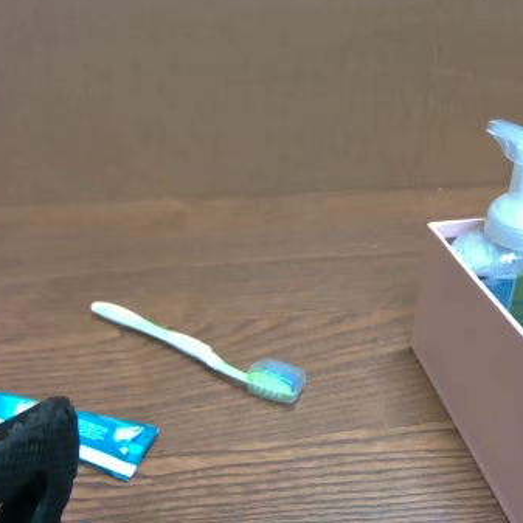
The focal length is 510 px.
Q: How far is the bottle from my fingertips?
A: ~23.1 centimetres
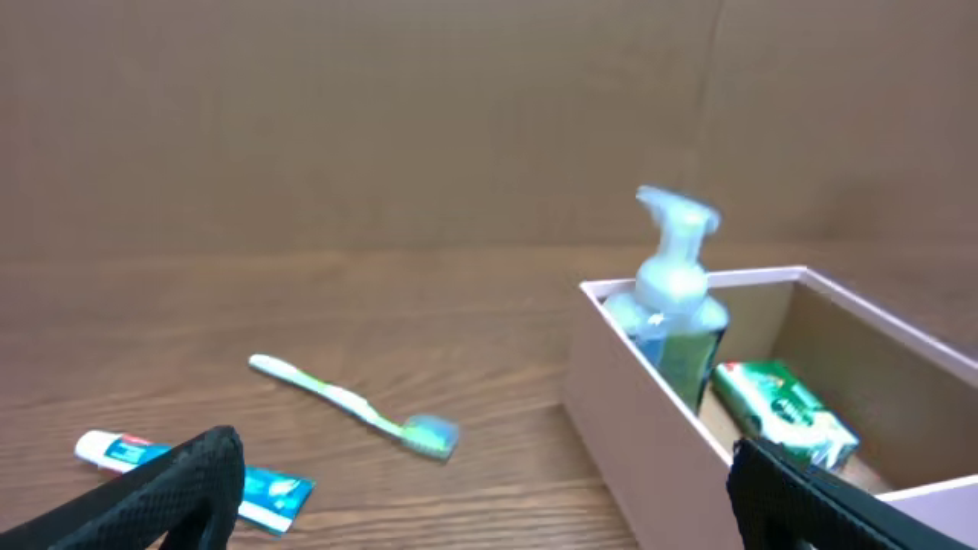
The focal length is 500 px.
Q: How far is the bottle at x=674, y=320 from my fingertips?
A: ~23.6 centimetres
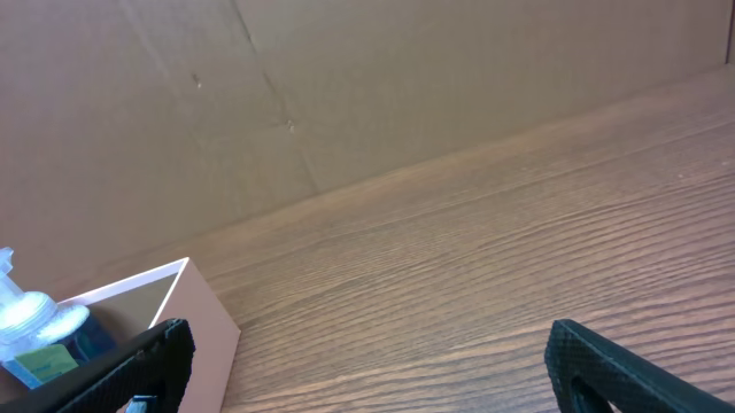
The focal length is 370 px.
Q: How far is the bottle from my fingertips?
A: ~35.0 centimetres
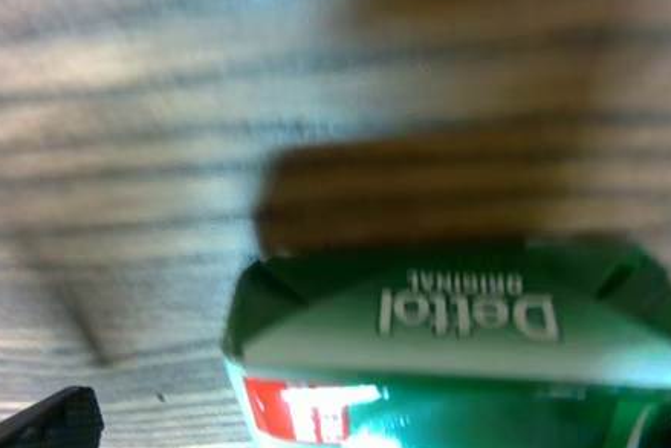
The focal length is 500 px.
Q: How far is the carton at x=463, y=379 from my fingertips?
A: ~4.3 centimetres
